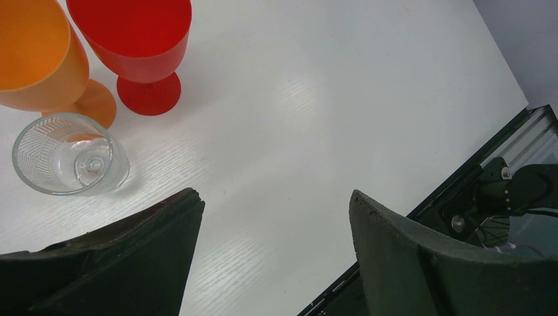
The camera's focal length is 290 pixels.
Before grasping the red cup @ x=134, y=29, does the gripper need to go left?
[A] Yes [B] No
A
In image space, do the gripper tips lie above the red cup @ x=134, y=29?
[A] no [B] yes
A
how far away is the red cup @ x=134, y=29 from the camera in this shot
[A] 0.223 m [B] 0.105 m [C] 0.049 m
A
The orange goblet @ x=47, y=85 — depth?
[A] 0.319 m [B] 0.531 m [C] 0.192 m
C
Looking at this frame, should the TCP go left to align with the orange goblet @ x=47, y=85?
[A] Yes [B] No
A
